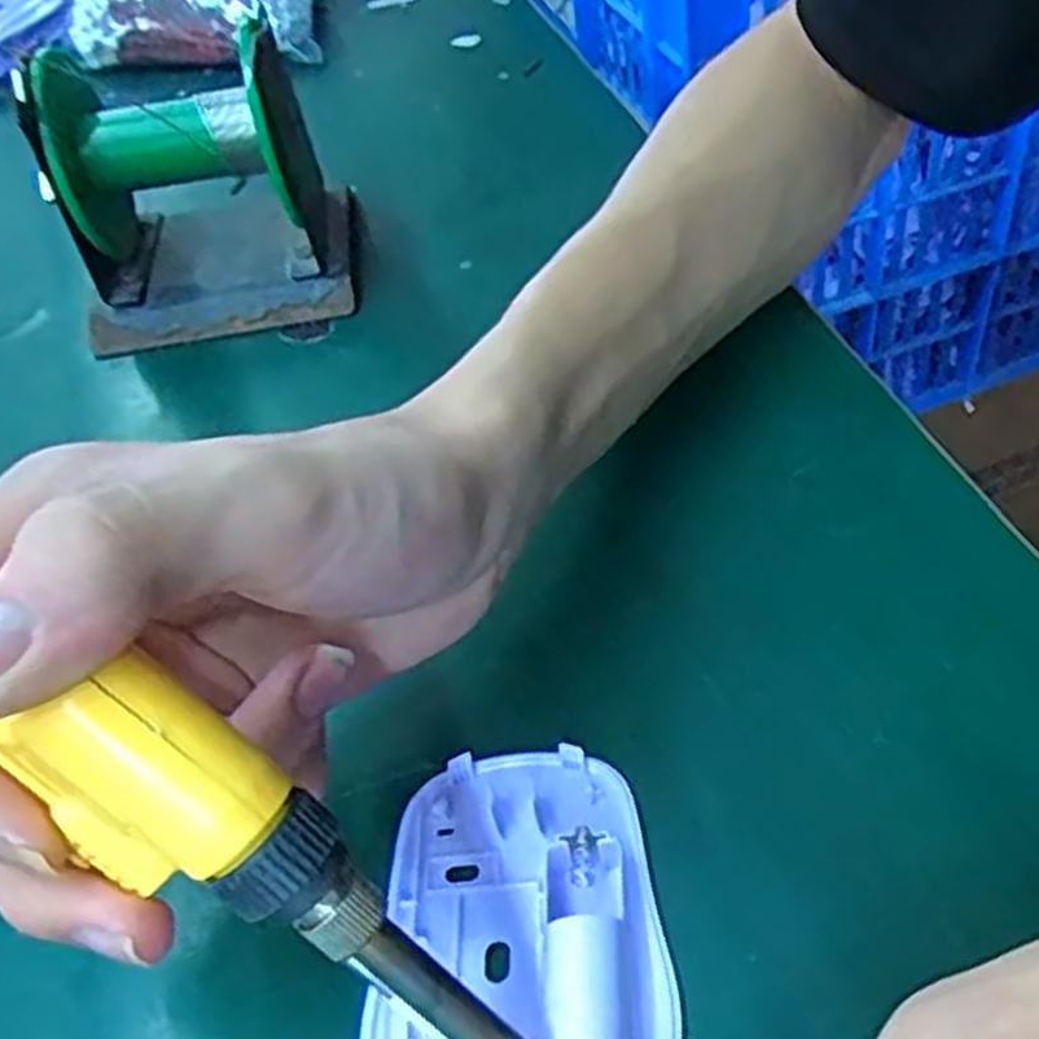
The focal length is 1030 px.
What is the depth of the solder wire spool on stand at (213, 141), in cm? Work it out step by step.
Edge pixels: (68, 234), (350, 193)
Real size ≈ 10.2 cm
Apparent size = √((350 - 68)² + (234 - 193)²) = 285 px
Distance = focal length · real size / apparent size = 1030 · 10.2 / 285 = 36.9 cm
